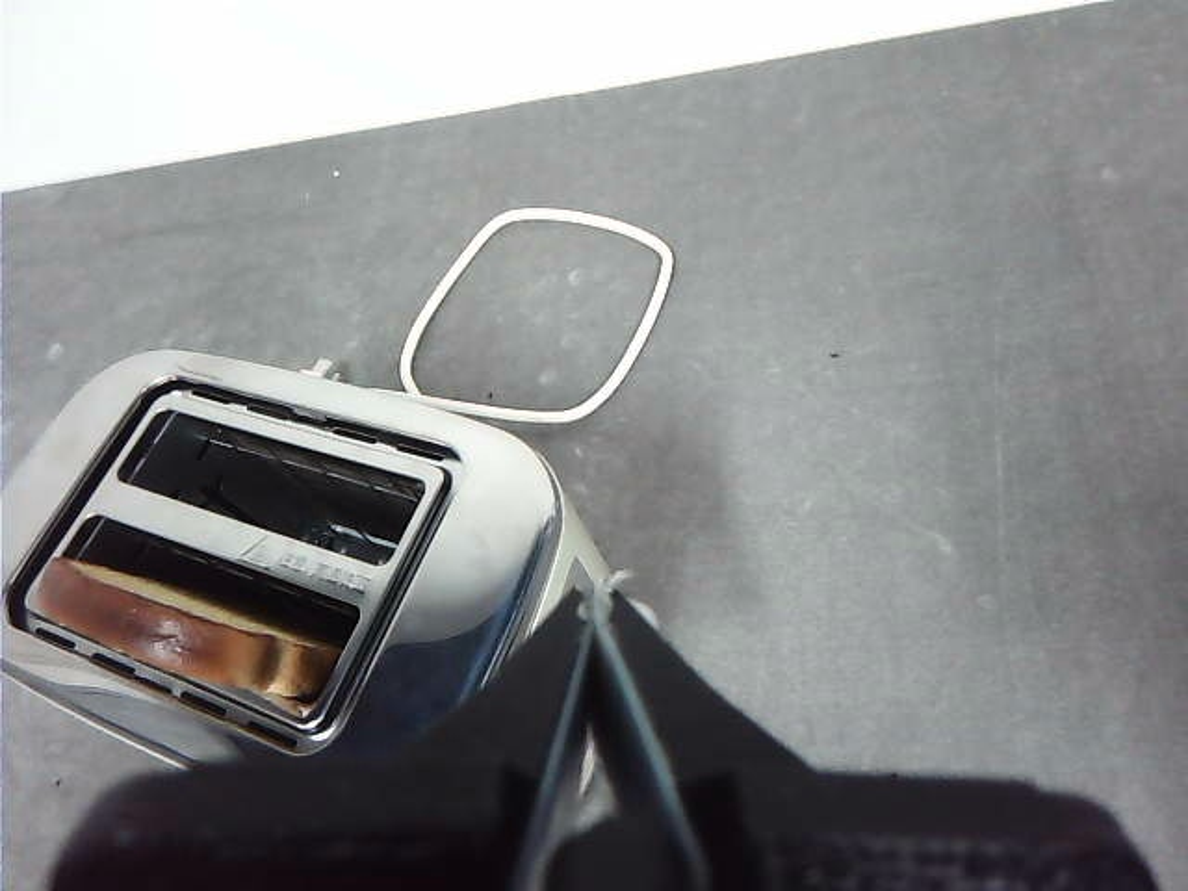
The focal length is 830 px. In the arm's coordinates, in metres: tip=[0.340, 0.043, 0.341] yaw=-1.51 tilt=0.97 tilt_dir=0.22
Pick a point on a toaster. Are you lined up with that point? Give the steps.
Toaster: pixel (374, 520)
Spot straight below the gripper: (746, 863)
Offset right in the picture ≈ -0.141 m
Offset up in the picture ≈ 0.118 m
Picture right, in the arm's axes = (cos(yaw), sin(yaw)) = (cos(-1.51), sin(-1.51)) = (0.061, -0.998)
Picture up, in the arm's axes = (-sin(yaw), cos(yaw)) = (0.998, 0.061)
Move = offset right · picture right + offset up · picture up = -0.141 · (0.061, -0.998) + 0.118 · (0.998, 0.061) = (0.109, 0.148) m
New position = tip + move = (0.340, 0.043) + (0.109, 0.148) = (0.449, 0.191) m
Length of the move = √(0.109² + 0.148²) = 0.184 m
Lined up (within 0.02 m)? 0.184 ≥ 0.02, so no
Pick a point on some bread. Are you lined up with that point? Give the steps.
Bread: pixel (154, 622)
Spot straight below the gripper: (746, 863)
Offset right in the picture ≈ -0.175 m
Offset up in the picture ≈ 0.049 m
Picture right, in the arm's axes = (cos(yaw), sin(yaw)) = (cos(-1.51), sin(-1.51)) = (0.061, -0.998)
Picture up, in the arm's axes = (-sin(yaw), cos(yaw)) = (0.998, 0.061)
Move = offset right · picture right + offset up · picture up = -0.175 · (0.061, -0.998) + 0.049 · (0.998, 0.061) = (0.038, 0.178) m
New position = tip + move = (0.340, 0.043) + (0.038, 0.178) = (0.378, 0.221) m
Length of the move = √(0.038² + 0.178²) = 0.182 m
Lined up (within 0.02 m)? 0.182 ≥ 0.02, so no
